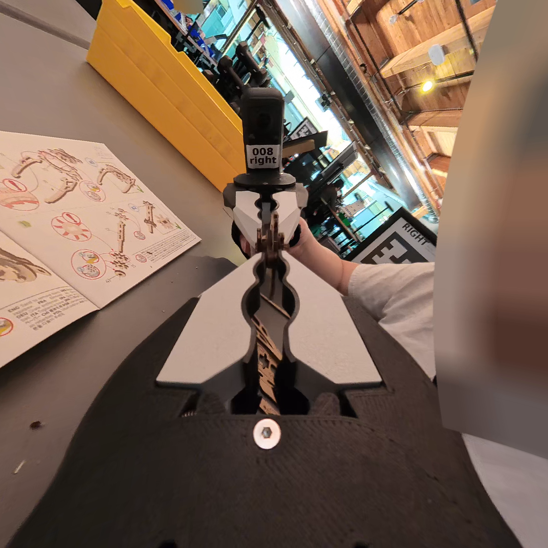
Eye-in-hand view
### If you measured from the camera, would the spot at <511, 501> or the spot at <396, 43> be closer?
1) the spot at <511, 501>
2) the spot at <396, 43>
1

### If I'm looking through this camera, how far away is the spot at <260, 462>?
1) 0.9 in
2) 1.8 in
2

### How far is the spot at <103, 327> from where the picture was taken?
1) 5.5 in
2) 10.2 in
1

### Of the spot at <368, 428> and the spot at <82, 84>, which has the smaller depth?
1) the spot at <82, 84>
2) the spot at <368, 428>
2

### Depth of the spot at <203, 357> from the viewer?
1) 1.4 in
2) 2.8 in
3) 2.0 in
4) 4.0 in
2

